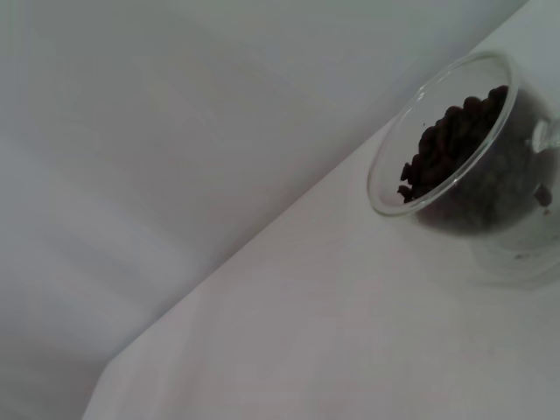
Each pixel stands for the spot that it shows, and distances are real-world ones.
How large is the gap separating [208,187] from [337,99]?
184 millimetres

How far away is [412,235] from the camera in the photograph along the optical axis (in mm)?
351

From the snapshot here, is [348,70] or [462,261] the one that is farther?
[348,70]

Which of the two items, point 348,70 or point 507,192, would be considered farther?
point 348,70

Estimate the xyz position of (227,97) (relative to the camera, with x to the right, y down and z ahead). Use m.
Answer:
(-0.055, -0.108, 0.503)

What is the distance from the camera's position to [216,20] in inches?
17.66

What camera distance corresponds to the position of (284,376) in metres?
0.39

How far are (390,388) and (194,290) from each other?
459 millimetres

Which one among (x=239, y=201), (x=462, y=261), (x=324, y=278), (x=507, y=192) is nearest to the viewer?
(x=507, y=192)

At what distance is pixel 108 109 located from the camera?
530 millimetres

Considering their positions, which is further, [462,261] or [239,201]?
[239,201]

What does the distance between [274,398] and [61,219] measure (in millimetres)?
396

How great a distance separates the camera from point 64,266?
28.42 inches

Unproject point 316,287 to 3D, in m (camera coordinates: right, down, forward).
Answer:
(0.024, 0.061, 0.426)

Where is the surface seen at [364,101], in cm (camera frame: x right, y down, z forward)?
(7.2, -10.1, 49.0)

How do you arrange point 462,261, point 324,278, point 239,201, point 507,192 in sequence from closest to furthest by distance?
1. point 507,192
2. point 462,261
3. point 324,278
4. point 239,201

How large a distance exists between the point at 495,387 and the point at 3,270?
697mm

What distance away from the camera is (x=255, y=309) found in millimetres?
505

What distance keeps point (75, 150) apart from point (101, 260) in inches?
7.37

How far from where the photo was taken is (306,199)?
1.793ft

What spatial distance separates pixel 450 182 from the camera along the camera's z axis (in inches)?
8.01

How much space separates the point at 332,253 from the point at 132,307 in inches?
17.44

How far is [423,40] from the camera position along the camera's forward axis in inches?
17.47
